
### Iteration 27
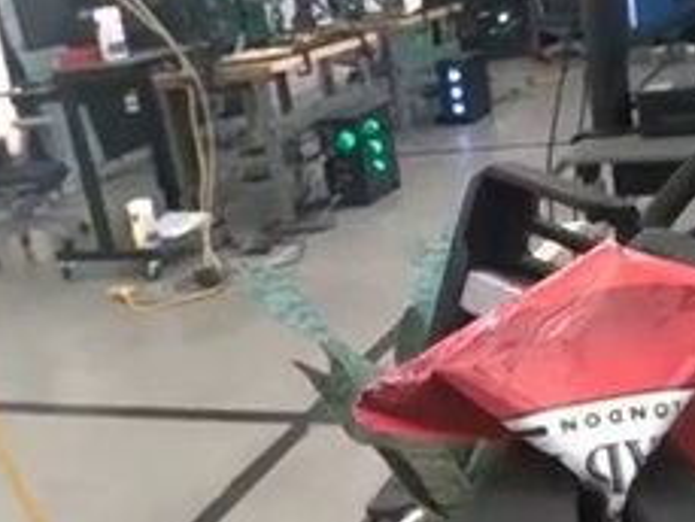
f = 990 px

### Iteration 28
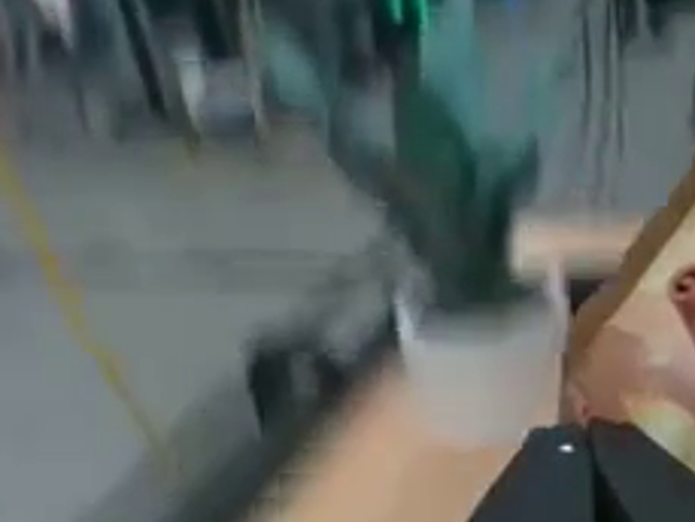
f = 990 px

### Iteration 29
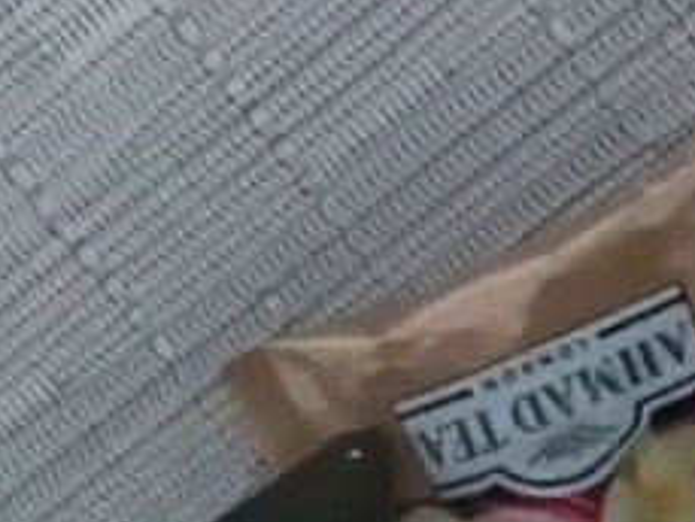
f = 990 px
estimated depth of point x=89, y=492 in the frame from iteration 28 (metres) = 2.2
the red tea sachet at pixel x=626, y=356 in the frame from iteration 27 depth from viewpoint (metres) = 0.1
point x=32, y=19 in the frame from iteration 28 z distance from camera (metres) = 4.9
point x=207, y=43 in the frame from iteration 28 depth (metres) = 4.9
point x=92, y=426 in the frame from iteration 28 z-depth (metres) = 2.5
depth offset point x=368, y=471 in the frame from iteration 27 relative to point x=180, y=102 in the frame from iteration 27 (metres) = -2.2
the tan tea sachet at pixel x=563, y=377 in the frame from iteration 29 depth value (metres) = 0.1
